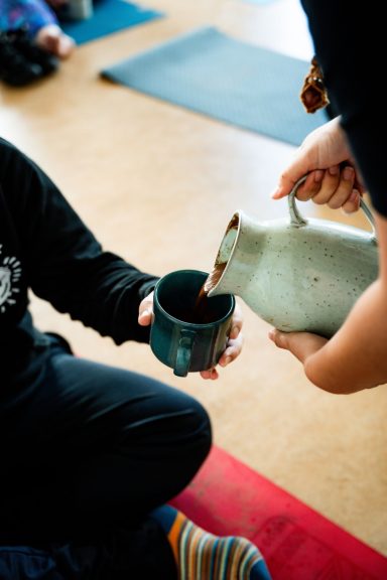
(1) Tell me the distance between the camera and the point at (257, 407).
Solution: about 1.78 metres
(2) farther from camera: the point at (300, 442) or the blue yoga mat @ (226, 82)?
Solution: the blue yoga mat @ (226, 82)
(3) is the point at (22, 381) closer than 0.6 metres to the camera
(Y/N)
Solution: N
(4) Distance of the teal ceramic mug from the lens?
Solution: about 1.16 metres
(5) Measure the straight-line distance from the teal ceramic mug @ (188, 323) to the ceramic pitcher @ (296, 268).
Solution: about 0.14 metres
(6) Hey, which is nearer the camera, the ceramic pitcher @ (296, 268) or the point at (85, 163)?
Solution: the ceramic pitcher @ (296, 268)
